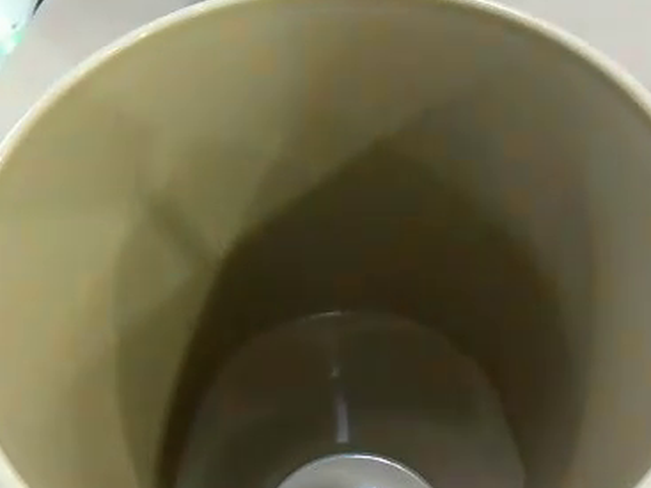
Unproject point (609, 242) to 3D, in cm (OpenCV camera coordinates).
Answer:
(4.8, 0.0, 10.2)

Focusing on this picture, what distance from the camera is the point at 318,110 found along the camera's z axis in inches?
4.99

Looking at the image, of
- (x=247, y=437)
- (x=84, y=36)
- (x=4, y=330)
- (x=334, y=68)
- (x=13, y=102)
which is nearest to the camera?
(x=4, y=330)

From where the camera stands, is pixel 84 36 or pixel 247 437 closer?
pixel 247 437

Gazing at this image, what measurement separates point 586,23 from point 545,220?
1.339 feet

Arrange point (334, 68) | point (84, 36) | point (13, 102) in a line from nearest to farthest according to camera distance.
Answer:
point (334, 68), point (13, 102), point (84, 36)

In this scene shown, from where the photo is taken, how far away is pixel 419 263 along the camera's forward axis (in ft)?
0.484

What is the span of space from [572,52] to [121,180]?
0.082m

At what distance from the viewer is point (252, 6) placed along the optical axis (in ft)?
0.364

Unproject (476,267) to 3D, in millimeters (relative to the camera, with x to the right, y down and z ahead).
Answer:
(33, 5, 138)

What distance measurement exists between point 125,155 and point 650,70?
1.358 ft

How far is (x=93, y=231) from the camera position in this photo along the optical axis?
0.361ft

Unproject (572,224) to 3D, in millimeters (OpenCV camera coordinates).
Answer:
(45, -4, 111)

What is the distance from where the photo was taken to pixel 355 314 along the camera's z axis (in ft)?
0.533

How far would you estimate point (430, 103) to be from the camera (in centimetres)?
12.2

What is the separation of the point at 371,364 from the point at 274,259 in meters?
0.038

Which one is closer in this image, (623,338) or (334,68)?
(623,338)

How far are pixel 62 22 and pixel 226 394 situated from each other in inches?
19.35

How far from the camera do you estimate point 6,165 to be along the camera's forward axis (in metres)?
0.090

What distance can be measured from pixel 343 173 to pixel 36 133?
0.065 m

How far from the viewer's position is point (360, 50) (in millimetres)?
118

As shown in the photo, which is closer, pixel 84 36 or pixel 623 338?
pixel 623 338

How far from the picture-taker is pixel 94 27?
51.0 cm
